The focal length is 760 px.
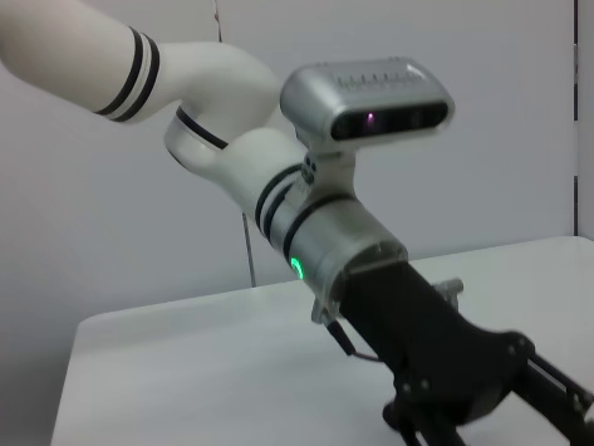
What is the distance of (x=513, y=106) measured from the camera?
88.7 centimetres

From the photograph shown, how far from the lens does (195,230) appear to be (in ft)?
2.819

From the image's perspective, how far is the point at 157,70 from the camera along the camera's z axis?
1.562ft

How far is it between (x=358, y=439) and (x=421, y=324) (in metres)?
0.173

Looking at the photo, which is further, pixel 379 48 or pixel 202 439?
pixel 379 48

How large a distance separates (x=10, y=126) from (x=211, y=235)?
0.759ft

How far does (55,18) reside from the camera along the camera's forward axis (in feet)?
1.428

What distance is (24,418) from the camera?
867 mm

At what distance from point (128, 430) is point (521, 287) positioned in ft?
1.378

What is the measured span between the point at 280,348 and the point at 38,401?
13.18 inches

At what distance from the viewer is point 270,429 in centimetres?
55.6

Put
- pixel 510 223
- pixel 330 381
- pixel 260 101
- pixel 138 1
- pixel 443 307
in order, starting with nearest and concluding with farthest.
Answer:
pixel 443 307, pixel 260 101, pixel 330 381, pixel 138 1, pixel 510 223

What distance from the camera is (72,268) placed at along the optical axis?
0.840m

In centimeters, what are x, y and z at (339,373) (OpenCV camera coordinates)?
(3.5, 12.6, 62.8)

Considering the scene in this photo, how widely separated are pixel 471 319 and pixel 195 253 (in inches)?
12.81

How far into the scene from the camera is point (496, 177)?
0.906 m

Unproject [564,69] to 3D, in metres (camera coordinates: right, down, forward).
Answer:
(0.313, -0.179, 0.886)

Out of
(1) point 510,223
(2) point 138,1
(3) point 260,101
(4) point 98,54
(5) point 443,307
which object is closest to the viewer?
(5) point 443,307

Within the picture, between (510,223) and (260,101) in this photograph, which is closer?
(260,101)

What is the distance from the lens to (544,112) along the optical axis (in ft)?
2.938

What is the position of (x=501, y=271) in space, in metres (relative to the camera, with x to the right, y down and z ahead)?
(0.226, 0.054, 0.830)

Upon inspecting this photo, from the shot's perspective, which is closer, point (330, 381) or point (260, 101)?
point (260, 101)

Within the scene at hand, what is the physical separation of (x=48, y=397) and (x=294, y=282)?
0.303 m
